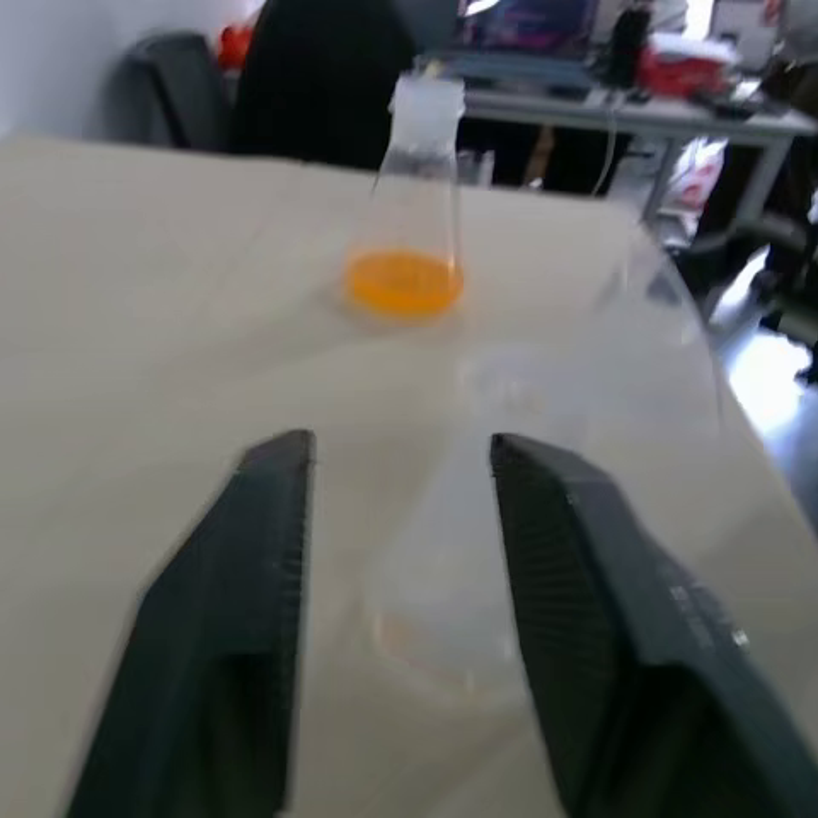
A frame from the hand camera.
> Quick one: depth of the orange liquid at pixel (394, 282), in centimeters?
Estimated at 47.8 cm.
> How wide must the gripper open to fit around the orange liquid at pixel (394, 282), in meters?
I'd put it at 0.048 m.
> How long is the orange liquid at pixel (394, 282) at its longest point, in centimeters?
About 8.8 cm.
